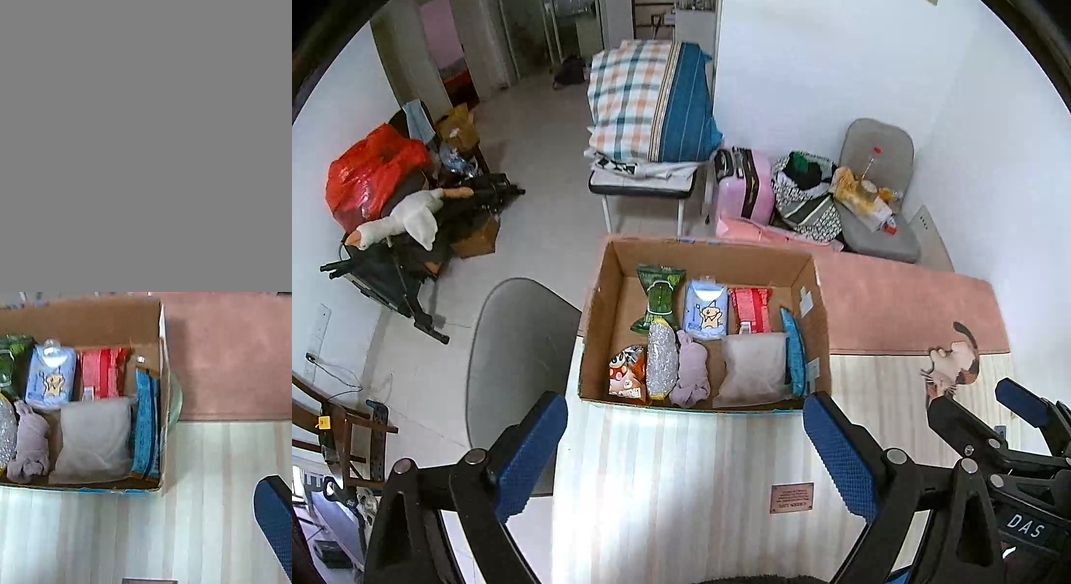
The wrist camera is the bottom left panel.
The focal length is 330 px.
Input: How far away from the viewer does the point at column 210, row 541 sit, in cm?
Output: About 43.1 cm.
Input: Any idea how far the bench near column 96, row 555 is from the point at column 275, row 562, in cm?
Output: About 24.6 cm.
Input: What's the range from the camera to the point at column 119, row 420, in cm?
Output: About 41.5 cm.
